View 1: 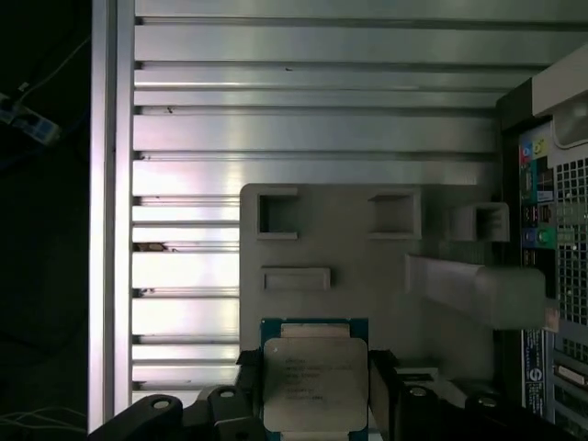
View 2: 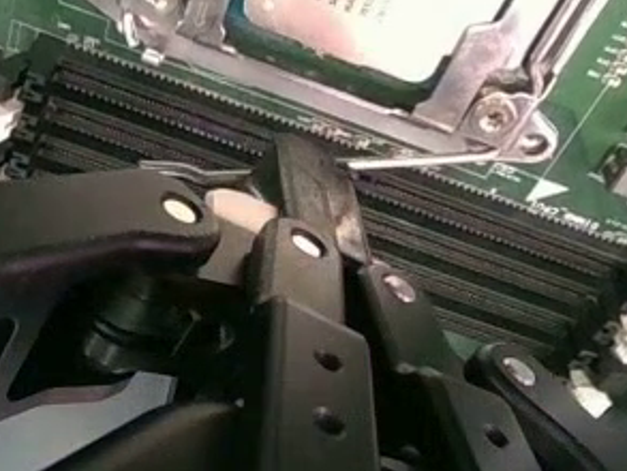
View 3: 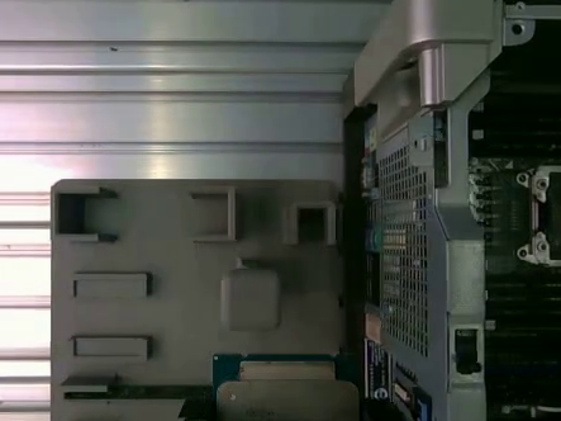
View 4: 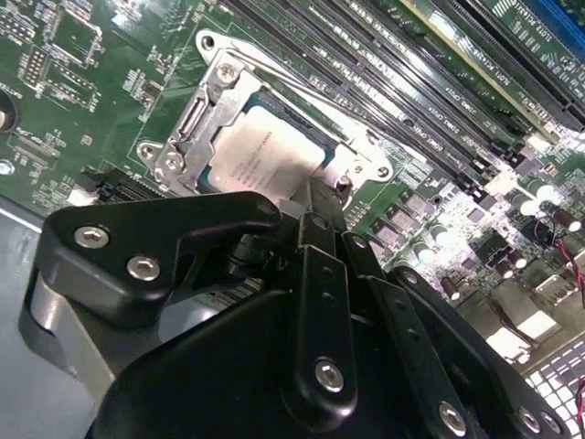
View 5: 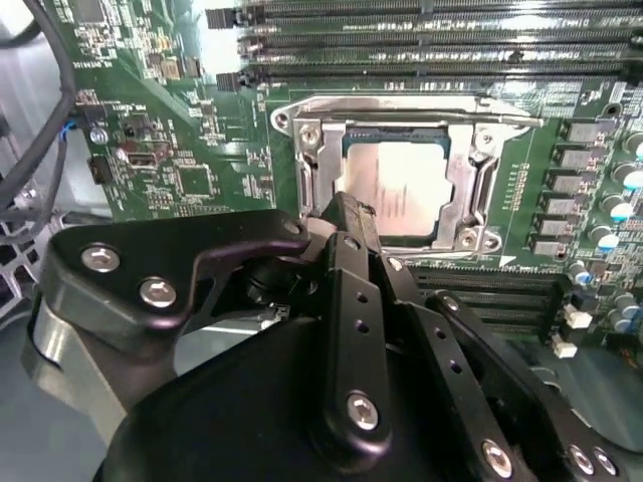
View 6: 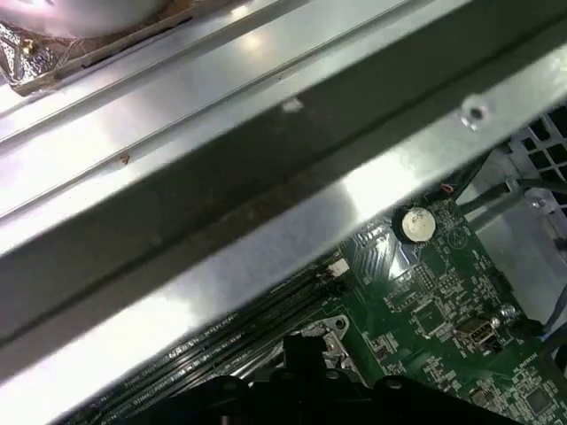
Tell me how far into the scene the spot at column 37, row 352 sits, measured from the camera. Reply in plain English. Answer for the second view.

The spot at column 37, row 352 sits about 10.2 centimeters away.

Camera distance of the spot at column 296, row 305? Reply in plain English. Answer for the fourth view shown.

That's 7.9 centimeters.

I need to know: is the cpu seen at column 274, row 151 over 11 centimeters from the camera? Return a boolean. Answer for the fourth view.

true

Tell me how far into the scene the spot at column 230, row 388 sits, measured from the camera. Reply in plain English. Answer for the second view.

Depth: 9.5 centimeters.

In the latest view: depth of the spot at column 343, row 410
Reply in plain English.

Around 9.5 centimeters.

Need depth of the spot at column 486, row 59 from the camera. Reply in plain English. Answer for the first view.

Estimated at 32.2 centimeters.

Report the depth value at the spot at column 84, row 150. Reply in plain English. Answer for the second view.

Its depth is about 18.4 centimeters.

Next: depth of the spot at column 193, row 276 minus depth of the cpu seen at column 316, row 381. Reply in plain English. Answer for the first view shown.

Around 17.0 centimeters deeper.

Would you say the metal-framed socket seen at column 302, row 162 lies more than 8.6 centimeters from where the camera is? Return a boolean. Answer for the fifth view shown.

true

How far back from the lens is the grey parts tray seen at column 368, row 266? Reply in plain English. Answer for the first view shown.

It's about 31.0 centimeters away.

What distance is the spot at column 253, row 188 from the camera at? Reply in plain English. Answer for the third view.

Close to 38.4 centimeters.

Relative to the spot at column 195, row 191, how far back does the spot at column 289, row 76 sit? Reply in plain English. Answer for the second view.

Roughly 5.0 centimeters farther from the camera.

